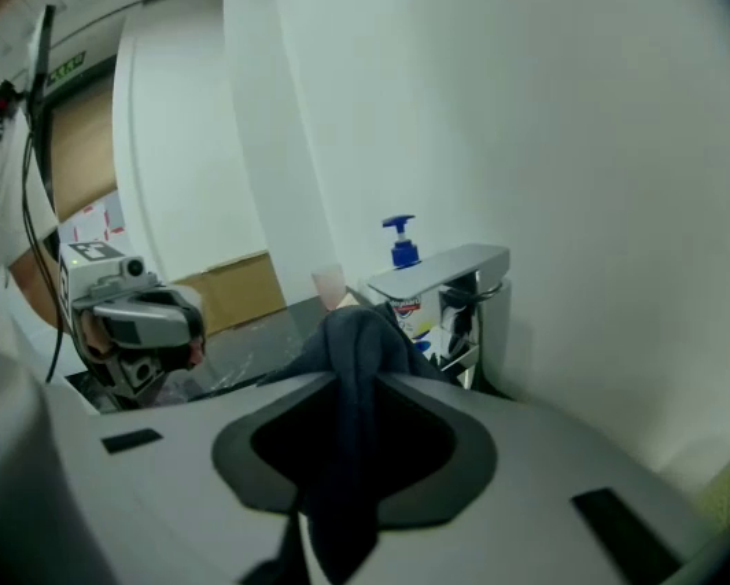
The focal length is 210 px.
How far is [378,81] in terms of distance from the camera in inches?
8.28

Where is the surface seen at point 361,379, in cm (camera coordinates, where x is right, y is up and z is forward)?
(-0.2, -4.8, 11.0)

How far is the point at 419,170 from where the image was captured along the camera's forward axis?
0.23 meters

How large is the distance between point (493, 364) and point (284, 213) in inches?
24.07

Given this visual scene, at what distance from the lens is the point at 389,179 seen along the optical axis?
0.29 meters

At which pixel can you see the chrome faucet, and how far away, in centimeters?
[456, 287], 14.4 centimeters

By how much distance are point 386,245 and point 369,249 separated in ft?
0.23

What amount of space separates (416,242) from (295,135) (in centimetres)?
53.6

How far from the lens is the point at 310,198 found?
0.58m

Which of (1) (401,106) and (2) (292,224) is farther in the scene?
(2) (292,224)

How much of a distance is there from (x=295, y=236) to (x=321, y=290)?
0.22 metres

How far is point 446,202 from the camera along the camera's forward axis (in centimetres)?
21.8

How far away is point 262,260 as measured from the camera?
85.0 centimetres

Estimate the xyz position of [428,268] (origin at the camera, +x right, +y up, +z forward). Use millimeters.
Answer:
(43, 16, 136)

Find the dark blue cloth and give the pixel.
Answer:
(342, 475)

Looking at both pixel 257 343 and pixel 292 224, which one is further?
pixel 292 224

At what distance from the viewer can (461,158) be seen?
0.17 m

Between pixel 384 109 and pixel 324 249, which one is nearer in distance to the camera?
pixel 384 109

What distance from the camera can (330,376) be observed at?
0.348 feet
